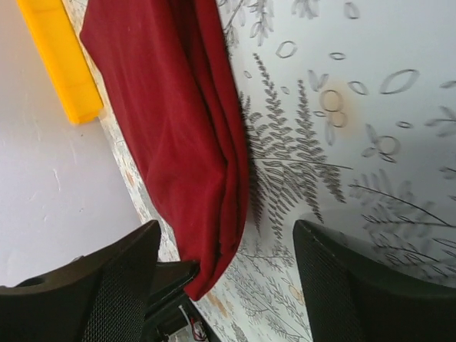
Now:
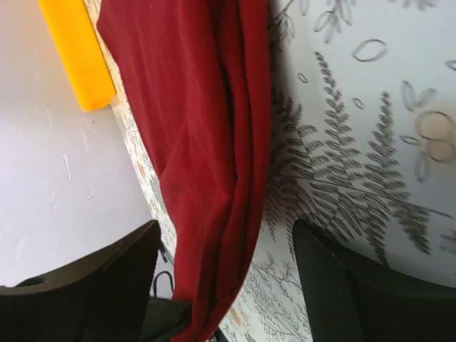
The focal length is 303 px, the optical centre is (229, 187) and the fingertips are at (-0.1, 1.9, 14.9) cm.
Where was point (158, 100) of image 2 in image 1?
[139, 108]
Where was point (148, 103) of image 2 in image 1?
[130, 112]
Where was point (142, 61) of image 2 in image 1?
[123, 74]
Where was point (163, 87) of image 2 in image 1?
[142, 96]
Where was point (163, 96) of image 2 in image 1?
[143, 104]
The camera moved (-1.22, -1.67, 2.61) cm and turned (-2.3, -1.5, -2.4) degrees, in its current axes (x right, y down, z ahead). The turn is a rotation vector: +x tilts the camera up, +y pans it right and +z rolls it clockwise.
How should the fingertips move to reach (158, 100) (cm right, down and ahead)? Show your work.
Match in image 1: (139, 108)
Lens distortion: small
With the camera's turn undone = (139, 108) rotated by (2.3, 1.5, 2.4) degrees = (150, 92)
Disparity in x = 150 − 158 = -8 px, too small to triangulate
Estimated depth ≈ 20.7 cm
Right of the camera = (x − centre x) × depth / focal length = (158 − 229) × 20.7 / 303 = -4.9 cm
Down from the camera = (y − centre y) × depth / focal length = (100 − 187) × 20.7 / 303 = -5.9 cm
From the fingertips = (right, down, depth) − fingertips = (-4.9, -5.9, 20.7) − (-0.1, 1.9, 14.9) = (-4.8, -7.8, 5.8) cm
Between the fingers? no
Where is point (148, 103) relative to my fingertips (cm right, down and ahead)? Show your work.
Match in image 1: (130, 112)
Lens distortion: small, but the shift is too small to rely on once the turn is undone
Estimated depth ≈ 23.7 cm
Right of the camera = (x − centre x) × depth / focal length = (148 − 229) × 23.7 / 303 = -6.3 cm
Down from the camera = (y − centre y) × depth / focal length = (103 − 187) × 23.7 / 303 = -6.6 cm
From the fingertips = (right, down, depth) − fingertips = (-6.3, -6.6, 23.7) − (-0.1, 1.9, 14.9) = (-6.2, -8.5, 8.8) cm
Between the fingers? no
